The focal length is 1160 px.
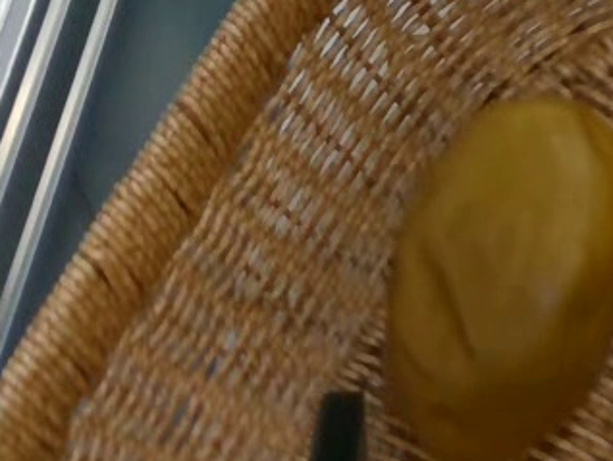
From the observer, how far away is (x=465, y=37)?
334 mm

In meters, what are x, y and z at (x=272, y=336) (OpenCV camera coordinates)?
(-0.009, 0.029, 0.318)

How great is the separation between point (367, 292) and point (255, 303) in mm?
32

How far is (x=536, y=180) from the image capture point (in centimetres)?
25.9

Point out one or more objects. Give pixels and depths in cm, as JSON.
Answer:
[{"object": "yellow-brown potato", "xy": [515, 276], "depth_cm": 25.4}]

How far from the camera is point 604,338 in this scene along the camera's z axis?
0.865ft

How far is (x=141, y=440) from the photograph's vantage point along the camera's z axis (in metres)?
0.298

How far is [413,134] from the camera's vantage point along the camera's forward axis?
0.332 metres

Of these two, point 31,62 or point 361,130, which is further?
point 31,62

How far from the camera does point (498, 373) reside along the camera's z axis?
0.839ft

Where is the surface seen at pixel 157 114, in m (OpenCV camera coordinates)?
(-0.078, -0.061, 0.624)

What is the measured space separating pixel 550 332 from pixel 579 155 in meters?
0.041

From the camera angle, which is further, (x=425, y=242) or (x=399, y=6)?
(x=399, y=6)

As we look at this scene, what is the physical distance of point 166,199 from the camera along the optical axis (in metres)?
0.289

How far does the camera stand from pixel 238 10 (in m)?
0.292

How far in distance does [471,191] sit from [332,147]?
66mm

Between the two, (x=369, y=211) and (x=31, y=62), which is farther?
(x=31, y=62)

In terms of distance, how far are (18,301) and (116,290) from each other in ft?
0.653
